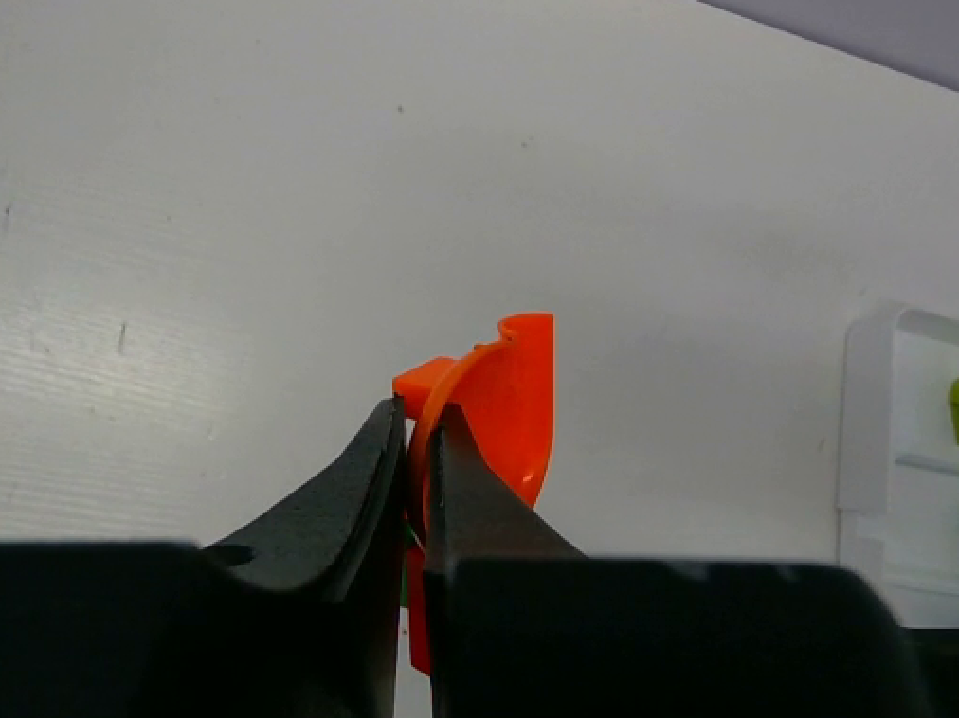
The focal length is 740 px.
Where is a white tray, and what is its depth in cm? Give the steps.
Location: (914, 484)
Edges: (948, 319), (948, 626)
Size in pixels = 626 - 319 = 307 px
Actual size ~ 20.3 cm
Depth = focal length * actual size / size in pixels = 740 * 20.3 / 307 = 48.9 cm
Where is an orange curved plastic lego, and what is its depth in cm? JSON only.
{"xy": [501, 383], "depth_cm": 15.3}
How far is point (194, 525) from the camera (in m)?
0.385
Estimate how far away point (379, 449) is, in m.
0.113
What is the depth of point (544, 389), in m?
0.159
